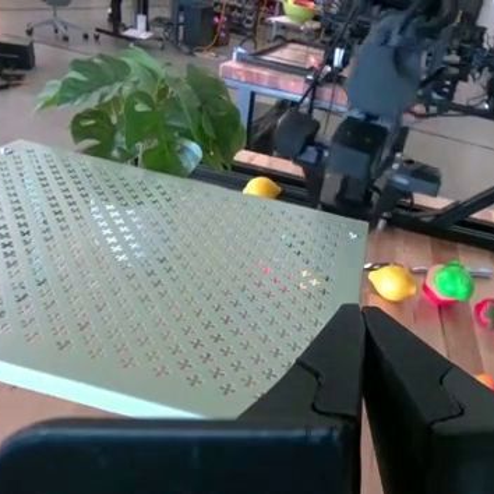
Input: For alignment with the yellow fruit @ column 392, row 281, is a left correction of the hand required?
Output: No.
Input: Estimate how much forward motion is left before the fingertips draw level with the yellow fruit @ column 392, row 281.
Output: The approach-axis offset between the TCP and the yellow fruit @ column 392, row 281 is 0.406 meters.
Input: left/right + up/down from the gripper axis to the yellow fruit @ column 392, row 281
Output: The alignment correction needed for the yellow fruit @ column 392, row 281 in the gripper's frame is 0.080 meters right and 0.160 meters down.
